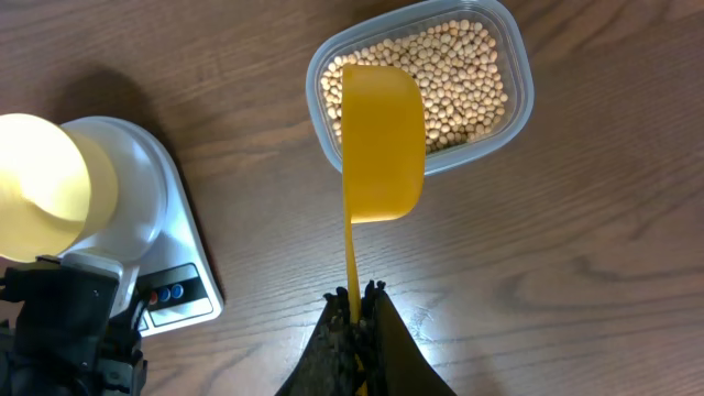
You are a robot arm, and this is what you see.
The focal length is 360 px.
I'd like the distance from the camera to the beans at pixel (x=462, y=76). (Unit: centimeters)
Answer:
27.7 cm
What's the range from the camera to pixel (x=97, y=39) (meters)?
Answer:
0.352 m
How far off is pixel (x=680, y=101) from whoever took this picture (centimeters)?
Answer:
31.2 cm
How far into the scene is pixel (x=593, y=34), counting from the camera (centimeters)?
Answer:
31.4 cm
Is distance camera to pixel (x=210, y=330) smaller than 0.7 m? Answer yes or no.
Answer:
yes
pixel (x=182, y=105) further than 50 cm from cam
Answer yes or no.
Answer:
no
